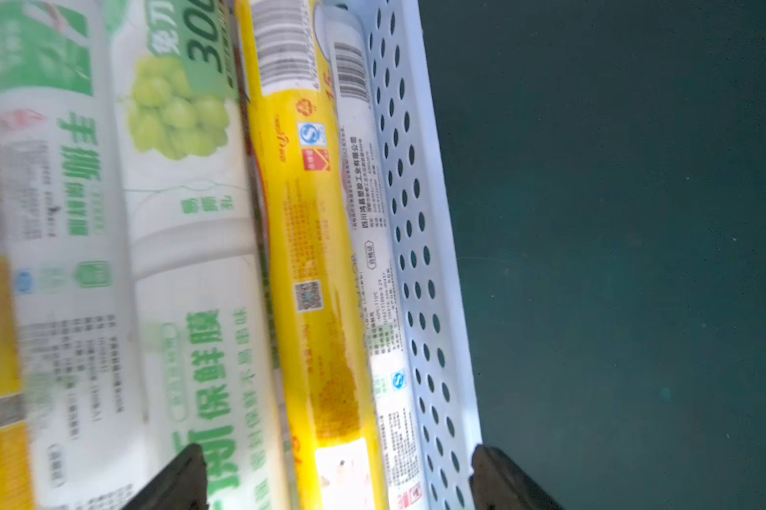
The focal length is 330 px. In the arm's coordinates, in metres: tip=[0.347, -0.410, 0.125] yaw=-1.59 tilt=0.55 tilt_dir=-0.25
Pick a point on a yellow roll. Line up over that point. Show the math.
Yellow roll: pixel (291, 107)
Where the gripper would land: (332, 426)
Offset right in the image: about -0.016 m
Offset up in the image: about 0.120 m
Image right, in the arm's axes = (cos(yaw), sin(yaw)) = (cos(-1.59), sin(-1.59)) = (-0.019, -1.000)
Image up, in the arm's axes = (-sin(yaw), cos(yaw)) = (1.000, -0.019)
Move = offset right * image right + offset up * image up = -0.016 * (-0.019, -1.000) + 0.120 * (1.000, -0.019) = (0.120, 0.014) m
New position = tip + move = (0.347, -0.410) + (0.120, 0.014) = (0.467, -0.396) m
Length of the move = sqrt(0.120^2 + 0.014^2) = 0.121 m
Lined up to begin with (within 0.02 m)? 0.121 >= 0.02, so no
